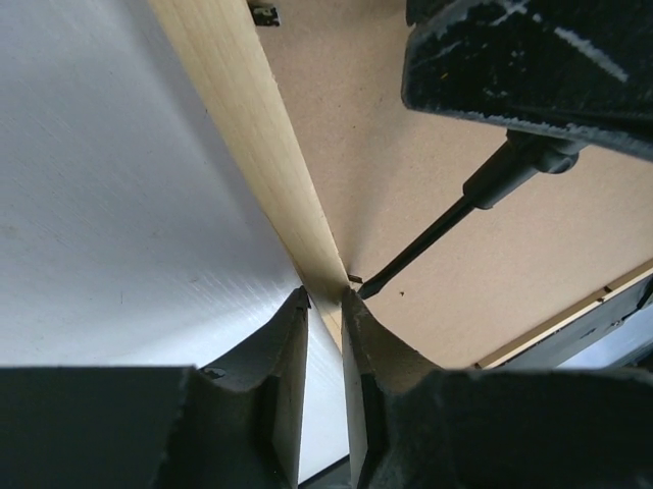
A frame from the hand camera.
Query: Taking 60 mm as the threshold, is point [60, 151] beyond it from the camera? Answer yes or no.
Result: yes
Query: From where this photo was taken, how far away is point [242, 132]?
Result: 9.4 cm
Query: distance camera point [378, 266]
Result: 16.6 cm
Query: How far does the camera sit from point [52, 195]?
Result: 9.2 cm
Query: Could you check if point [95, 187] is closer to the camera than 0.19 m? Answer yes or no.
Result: yes
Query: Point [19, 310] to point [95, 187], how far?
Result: 4.6 cm
